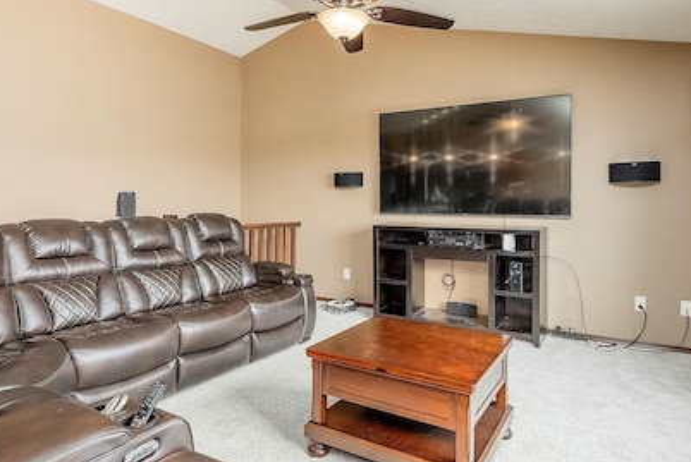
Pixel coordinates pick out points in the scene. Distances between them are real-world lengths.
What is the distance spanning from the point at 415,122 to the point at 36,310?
3.45m

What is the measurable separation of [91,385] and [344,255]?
123 inches

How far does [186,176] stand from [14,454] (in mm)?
4812

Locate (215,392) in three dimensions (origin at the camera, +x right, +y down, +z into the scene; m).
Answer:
(-0.79, 0.99, 3.07)

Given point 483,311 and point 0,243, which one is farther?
point 483,311

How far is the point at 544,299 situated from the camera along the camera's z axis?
4191mm

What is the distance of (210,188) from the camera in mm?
6018

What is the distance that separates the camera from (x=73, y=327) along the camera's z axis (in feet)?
9.72

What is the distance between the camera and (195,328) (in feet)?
10.1

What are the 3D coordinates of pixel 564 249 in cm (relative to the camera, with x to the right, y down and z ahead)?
(192, 16, 407)

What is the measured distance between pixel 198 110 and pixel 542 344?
459 centimetres

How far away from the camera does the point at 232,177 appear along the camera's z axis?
627cm

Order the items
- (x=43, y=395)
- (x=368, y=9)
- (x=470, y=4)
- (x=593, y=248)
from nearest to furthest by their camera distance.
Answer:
(x=43, y=395) < (x=368, y=9) < (x=470, y=4) < (x=593, y=248)

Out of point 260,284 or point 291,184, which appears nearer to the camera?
point 260,284

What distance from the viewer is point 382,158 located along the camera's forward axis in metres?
4.95

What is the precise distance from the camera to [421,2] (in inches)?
137

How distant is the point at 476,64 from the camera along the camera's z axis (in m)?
4.39

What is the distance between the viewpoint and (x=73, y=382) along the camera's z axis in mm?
2503

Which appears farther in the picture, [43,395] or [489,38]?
[489,38]

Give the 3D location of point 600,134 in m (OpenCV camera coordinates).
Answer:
(2.16, -0.82, 3.84)

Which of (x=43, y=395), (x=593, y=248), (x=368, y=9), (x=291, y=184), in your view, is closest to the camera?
(x=43, y=395)

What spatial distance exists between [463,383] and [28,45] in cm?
460

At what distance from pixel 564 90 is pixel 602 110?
1.18 ft
